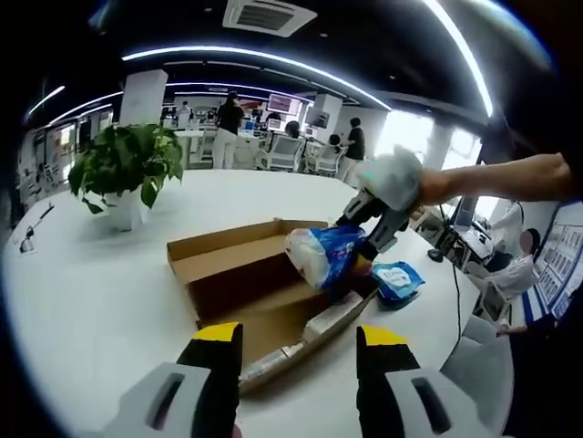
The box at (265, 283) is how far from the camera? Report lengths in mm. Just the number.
342
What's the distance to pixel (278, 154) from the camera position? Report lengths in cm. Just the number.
257.7
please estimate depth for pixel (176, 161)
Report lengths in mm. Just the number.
412
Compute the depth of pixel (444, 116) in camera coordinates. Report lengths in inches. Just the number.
114.5
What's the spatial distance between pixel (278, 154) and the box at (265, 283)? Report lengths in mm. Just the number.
2584
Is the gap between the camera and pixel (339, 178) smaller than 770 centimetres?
Yes.
